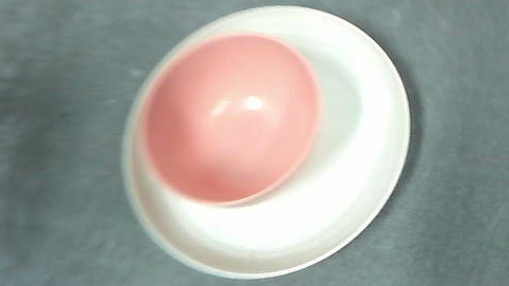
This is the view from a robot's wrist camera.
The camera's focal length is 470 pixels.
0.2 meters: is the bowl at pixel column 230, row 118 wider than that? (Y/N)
N

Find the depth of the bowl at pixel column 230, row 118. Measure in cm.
around 37.4 centimeters

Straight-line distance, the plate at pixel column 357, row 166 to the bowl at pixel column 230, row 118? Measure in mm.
around 108 millimeters

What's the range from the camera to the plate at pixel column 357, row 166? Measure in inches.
around 13.3 inches

